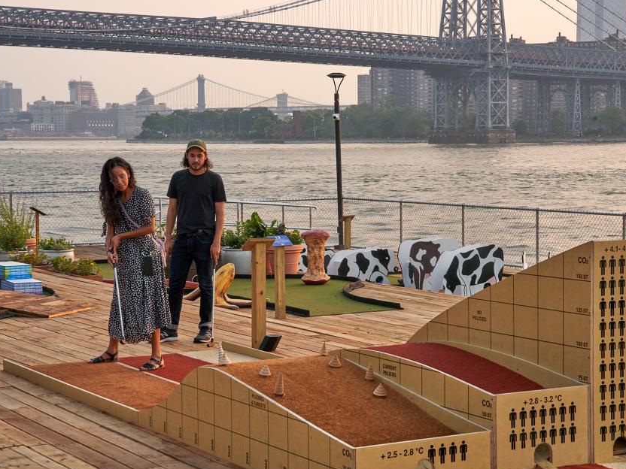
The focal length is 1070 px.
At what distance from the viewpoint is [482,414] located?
4.90 meters

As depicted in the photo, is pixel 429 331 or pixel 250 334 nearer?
pixel 429 331

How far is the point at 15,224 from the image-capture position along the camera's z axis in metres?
15.2

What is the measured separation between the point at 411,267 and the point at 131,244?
678 cm

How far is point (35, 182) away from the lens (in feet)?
227

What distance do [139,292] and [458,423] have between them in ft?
9.95

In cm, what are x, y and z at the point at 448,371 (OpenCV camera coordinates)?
(67, 68, 529)

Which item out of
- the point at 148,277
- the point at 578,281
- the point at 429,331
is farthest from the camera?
the point at 148,277

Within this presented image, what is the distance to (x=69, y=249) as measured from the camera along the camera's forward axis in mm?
15219

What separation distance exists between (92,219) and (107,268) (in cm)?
3002

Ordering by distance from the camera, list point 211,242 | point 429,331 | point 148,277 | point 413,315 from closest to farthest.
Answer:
point 429,331, point 148,277, point 211,242, point 413,315

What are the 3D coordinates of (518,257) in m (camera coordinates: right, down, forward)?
(5.31, 0.59, 27.50)

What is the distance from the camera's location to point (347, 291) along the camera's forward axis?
1178cm

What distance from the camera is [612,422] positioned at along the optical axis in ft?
16.8

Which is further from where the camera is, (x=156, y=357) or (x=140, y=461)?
(x=156, y=357)

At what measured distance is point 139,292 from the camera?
729cm

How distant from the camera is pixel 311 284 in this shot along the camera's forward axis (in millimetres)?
12652

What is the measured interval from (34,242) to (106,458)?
420 inches

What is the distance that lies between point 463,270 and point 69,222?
3162 cm

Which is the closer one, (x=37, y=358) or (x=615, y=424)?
(x=615, y=424)

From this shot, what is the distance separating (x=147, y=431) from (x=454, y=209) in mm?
40485

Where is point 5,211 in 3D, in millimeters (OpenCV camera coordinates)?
(-4489, -335, 15530)

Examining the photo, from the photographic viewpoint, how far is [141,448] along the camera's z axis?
5.45 metres
